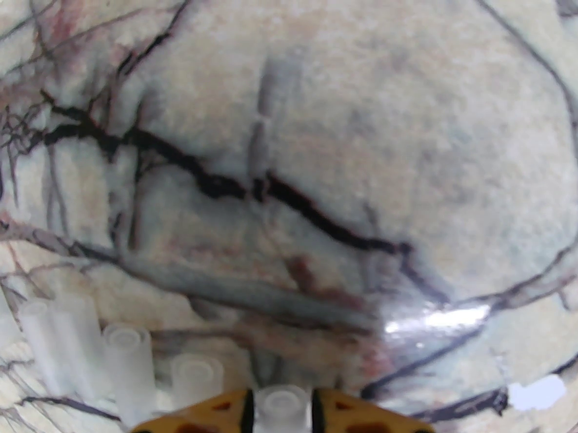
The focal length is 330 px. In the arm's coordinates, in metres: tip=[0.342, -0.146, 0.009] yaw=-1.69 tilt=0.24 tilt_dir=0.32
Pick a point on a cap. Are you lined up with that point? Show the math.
Cap: pixel (283, 429)
Spot straight below the gripper: (266, 389)
Gap right in the picture ~ 0.006 m
Gap up in the picture ~ -0.008 m
Picture right, in the arm's axes = (cos(yaw), sin(yaw)) = (cos(-1.69), sin(-1.69)) = (-0.119, -0.993)
Picture up, in the arm's axes = (-sin(yaw), cos(yaw)) = (0.993, -0.119)
Move = gap right * picture right + gap up * picture up = 0.006 * (-0.119, -0.993) + (-0.008) * (0.993, -0.119) = (-0.009, -0.005) m
New position = tip + move = (0.342, -0.146) + (-0.009, -0.005) = (0.333, -0.151) m
Distance to move = sqrt((-0.009)**2 + (-0.005)**2) = 0.010 m
Lined up (within 0.02 m)? 0.010 < 0.02, so yes
